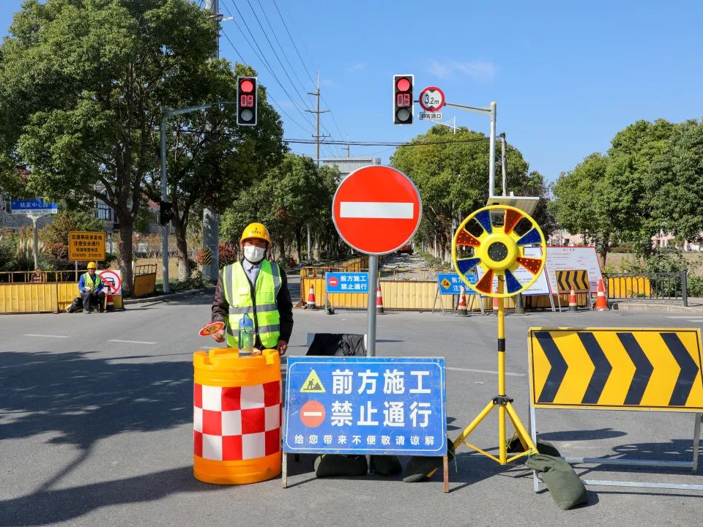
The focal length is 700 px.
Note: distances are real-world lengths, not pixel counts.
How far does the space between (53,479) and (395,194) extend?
3.30 metres

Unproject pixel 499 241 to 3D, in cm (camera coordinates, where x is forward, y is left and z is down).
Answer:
(533, -112, -16)

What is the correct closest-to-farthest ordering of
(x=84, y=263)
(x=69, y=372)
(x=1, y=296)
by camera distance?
1. (x=69, y=372)
2. (x=1, y=296)
3. (x=84, y=263)

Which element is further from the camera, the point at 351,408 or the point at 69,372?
the point at 69,372

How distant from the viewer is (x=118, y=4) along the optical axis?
23396 millimetres

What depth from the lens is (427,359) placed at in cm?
527

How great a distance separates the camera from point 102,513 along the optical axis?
448 centimetres

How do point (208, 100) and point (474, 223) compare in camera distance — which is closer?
point (474, 223)

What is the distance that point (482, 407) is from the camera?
25.0ft

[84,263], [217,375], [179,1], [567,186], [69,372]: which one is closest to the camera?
[217,375]

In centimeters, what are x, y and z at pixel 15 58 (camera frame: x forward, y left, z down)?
(2286, 1107, -673)

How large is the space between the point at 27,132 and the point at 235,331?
19.4 meters

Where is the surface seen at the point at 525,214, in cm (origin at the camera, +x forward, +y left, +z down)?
(548, -136, -38)

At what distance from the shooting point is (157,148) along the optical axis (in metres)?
30.7

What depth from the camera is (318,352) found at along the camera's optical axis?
21.1ft

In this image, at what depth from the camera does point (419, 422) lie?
5.11 meters

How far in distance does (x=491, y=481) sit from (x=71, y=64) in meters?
21.1

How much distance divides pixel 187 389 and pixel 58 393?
150cm

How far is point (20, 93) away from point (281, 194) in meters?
34.8

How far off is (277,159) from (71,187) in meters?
11.4

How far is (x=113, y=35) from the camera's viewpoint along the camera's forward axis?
73.0ft

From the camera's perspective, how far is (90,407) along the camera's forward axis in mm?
7515

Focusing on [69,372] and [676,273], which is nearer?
[69,372]
